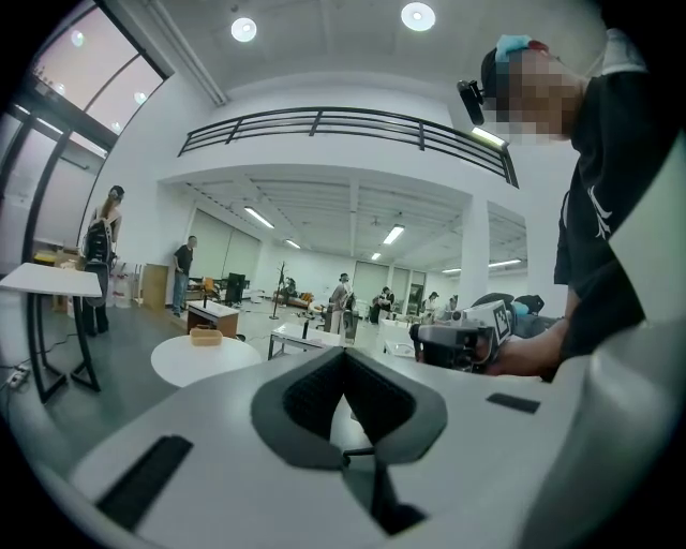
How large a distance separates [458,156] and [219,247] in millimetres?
6262

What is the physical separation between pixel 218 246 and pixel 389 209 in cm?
505.6

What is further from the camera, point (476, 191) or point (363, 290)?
point (363, 290)

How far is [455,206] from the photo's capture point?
220.1cm

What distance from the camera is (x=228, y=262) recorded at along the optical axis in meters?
4.964

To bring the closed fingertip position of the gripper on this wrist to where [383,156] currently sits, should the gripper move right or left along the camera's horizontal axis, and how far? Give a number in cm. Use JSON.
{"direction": "right", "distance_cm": 44.8}

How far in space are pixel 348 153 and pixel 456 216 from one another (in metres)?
2.163

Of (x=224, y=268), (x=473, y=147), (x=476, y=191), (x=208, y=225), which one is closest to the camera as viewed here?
(x=476, y=191)

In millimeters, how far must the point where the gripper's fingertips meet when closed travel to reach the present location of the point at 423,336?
134

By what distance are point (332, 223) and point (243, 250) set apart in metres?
3.756

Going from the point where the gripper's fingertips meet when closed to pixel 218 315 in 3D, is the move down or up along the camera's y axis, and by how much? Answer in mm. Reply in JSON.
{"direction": "down", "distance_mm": 451}

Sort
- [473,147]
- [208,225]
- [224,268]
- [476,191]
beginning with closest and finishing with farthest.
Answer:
1. [476,191]
2. [473,147]
3. [208,225]
4. [224,268]

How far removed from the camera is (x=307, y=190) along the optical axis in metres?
2.658

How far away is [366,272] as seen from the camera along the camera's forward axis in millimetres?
5357

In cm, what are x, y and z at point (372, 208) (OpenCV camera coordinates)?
(56.4, -123.5, 296.5)

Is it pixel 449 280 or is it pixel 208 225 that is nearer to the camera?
pixel 208 225

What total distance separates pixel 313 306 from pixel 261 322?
1.804m

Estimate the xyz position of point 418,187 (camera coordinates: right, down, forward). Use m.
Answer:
(0.888, -1.009, 1.677)

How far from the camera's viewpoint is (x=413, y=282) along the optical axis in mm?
5106

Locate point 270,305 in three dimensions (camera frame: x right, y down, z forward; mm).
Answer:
(-2505, 1125, 5261)

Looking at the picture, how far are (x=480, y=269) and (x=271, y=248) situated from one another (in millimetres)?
5791

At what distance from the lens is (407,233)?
3753 mm

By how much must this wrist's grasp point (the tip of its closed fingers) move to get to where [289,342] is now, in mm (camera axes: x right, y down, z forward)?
(-548, 659, 1415)

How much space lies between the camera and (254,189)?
266.1cm

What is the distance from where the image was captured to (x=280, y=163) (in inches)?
64.98

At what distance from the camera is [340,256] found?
17.652 ft

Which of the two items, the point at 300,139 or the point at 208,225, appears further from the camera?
the point at 208,225
